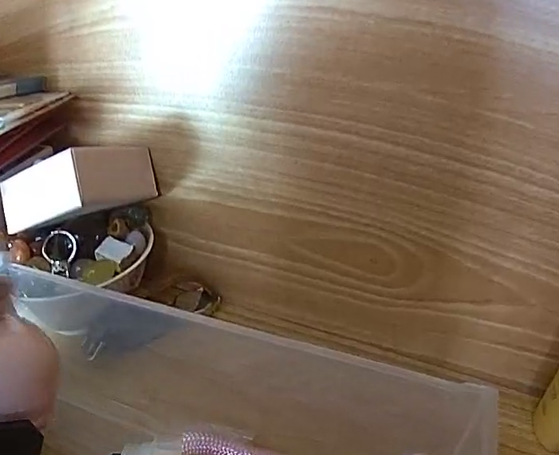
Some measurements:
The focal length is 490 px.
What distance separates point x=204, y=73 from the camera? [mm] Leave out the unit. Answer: 277
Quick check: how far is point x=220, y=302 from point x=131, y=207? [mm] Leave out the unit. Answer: 88
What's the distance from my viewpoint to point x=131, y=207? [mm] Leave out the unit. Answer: 314
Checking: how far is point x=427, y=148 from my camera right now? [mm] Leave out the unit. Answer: 250
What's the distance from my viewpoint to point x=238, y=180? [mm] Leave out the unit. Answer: 299
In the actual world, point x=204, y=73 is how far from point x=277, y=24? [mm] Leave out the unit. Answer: 54
